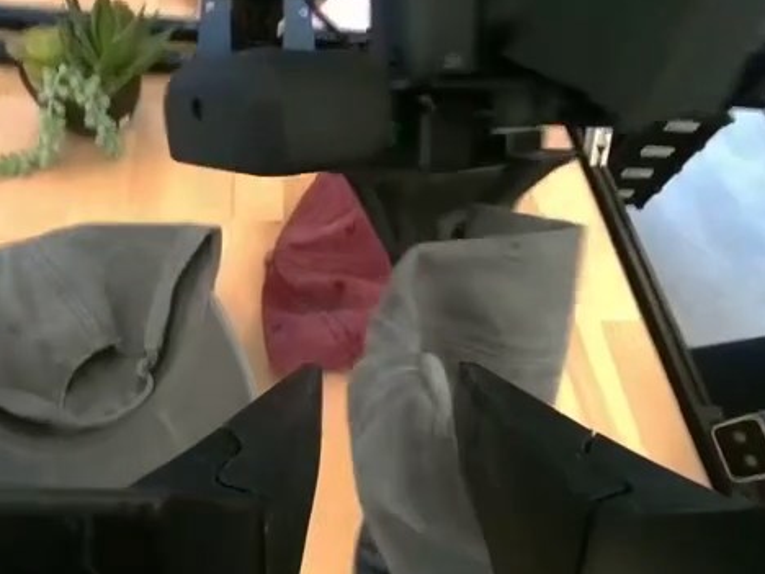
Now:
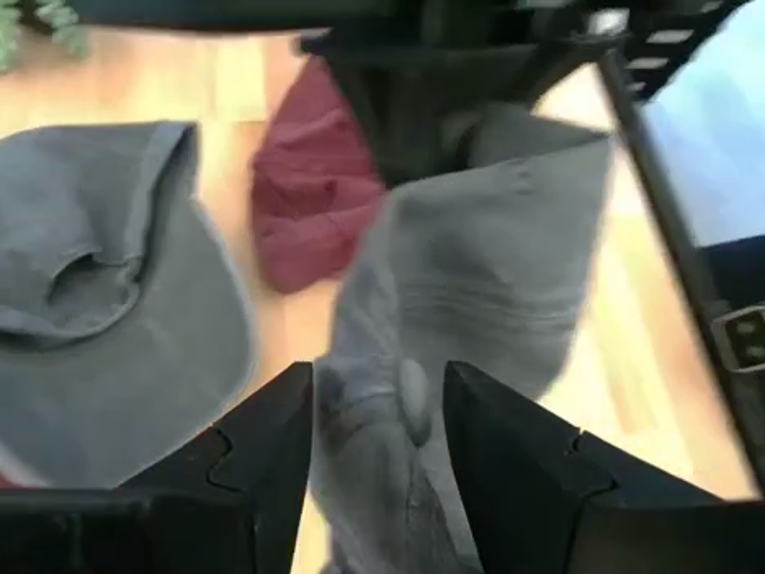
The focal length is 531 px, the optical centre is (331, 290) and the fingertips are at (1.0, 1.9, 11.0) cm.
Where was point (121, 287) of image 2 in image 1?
[139, 376]
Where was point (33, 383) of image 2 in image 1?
[49, 470]
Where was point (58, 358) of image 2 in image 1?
[74, 446]
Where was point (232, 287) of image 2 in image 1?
[243, 379]
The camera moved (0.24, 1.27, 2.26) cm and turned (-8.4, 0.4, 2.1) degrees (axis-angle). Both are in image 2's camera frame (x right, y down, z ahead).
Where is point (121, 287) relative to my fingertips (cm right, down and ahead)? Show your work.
Same point in image 1: (139, 376)
Lens distortion: small, but there's too little parallax to triangulate reliably
Depth by eye ≈ 32.9 cm
Right of the camera = (x - centre x) * depth / focal length = (121 - 331) * 32.9 / 531 = -13.0 cm
Down from the camera = (y - centre y) * depth / focal length = (287 - 290) * 32.9 / 531 = -0.2 cm
Offset = (right, down, depth) - fingertips = (-13.0, -0.2, 32.9) - (1.0, 1.9, 11.0) = (-14.0, -2.1, 21.9) cm
Between the fingers? no
